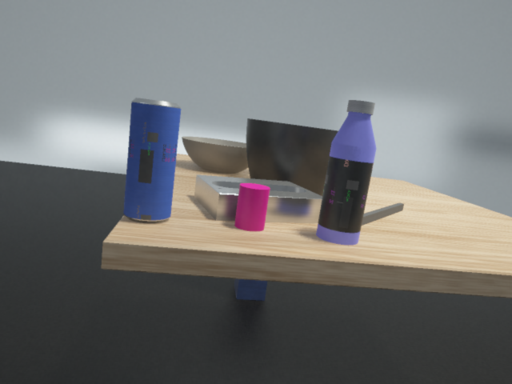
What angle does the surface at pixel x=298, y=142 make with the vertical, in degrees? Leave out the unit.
5
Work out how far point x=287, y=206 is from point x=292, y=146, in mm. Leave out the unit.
167
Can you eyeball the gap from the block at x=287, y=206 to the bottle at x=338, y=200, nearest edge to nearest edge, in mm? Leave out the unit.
34
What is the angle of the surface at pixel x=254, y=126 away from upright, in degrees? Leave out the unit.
2
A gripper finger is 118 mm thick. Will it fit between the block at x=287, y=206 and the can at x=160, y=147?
no
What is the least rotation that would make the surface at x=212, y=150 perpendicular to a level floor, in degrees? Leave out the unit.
21
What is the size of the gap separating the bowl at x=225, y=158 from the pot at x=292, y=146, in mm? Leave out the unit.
36
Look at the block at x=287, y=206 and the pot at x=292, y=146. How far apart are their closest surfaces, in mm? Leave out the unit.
20
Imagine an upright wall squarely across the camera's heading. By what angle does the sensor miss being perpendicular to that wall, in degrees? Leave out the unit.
79
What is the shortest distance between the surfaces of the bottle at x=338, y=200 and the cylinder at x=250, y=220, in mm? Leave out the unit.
65
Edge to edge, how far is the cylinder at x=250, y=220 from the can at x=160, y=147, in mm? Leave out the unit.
76
